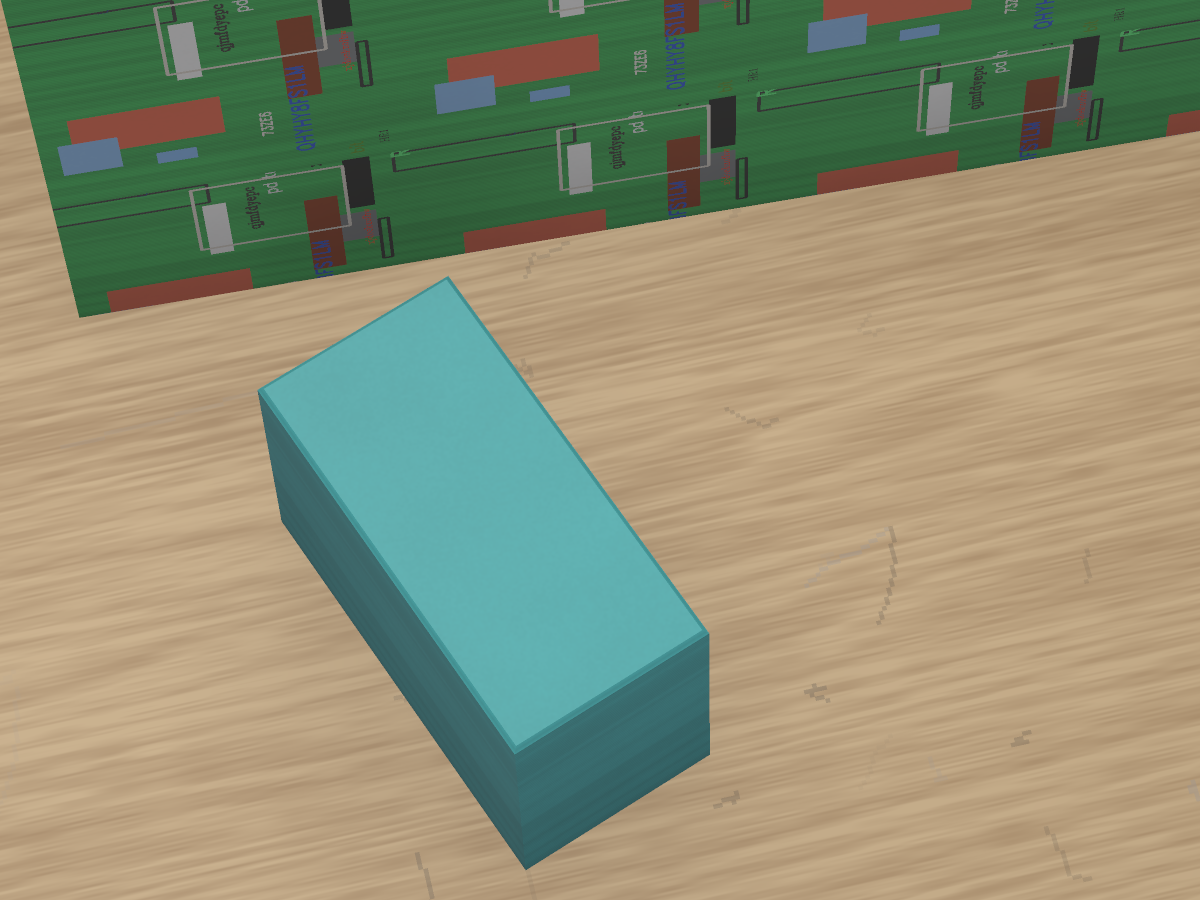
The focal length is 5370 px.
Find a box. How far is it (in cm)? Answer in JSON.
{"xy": [488, 571], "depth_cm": 84.0}
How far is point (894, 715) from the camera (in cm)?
88.6
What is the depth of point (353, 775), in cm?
88.3
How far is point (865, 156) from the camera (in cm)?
91.5
